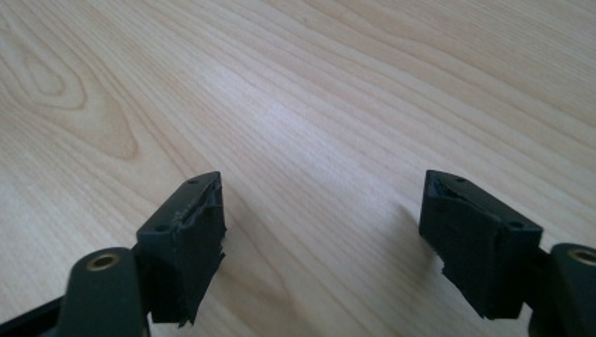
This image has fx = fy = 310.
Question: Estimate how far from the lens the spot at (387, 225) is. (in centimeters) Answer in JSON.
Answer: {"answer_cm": 11}

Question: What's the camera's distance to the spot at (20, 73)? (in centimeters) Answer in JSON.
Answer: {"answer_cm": 14}

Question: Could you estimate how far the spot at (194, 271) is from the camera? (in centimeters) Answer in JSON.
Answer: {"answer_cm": 7}

